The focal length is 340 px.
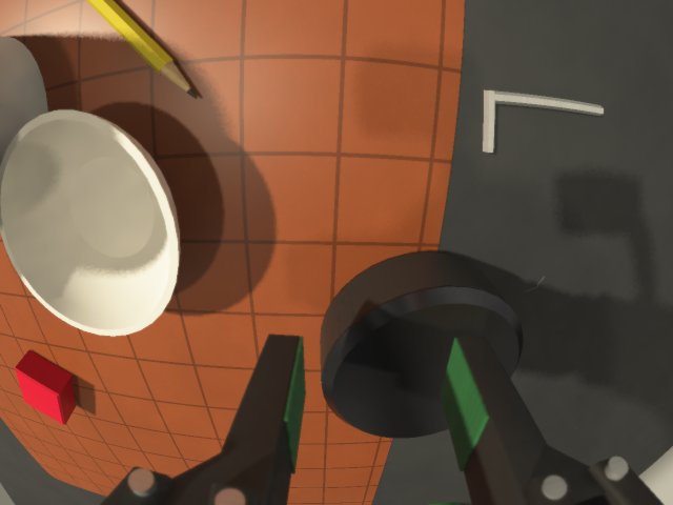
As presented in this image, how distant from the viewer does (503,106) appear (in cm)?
11.3

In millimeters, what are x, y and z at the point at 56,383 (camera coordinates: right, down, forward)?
(-171, 80, 149)

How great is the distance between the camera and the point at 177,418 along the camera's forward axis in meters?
0.179

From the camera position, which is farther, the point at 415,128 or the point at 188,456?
the point at 188,456

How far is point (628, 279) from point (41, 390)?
0.365 meters

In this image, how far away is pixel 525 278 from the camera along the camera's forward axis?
5.82 inches

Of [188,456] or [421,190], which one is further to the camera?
[188,456]

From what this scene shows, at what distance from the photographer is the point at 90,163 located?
108 millimetres

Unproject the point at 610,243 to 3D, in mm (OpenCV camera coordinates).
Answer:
(147, -5, 143)

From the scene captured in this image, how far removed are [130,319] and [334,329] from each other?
0.078m

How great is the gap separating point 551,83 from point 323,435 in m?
0.219

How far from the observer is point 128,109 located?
10.5 centimetres

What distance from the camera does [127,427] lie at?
18.6 cm

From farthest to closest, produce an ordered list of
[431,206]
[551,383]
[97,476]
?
[97,476]
[551,383]
[431,206]

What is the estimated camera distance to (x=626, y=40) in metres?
0.096

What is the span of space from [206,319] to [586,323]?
0.212 meters

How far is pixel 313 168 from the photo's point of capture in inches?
4.74
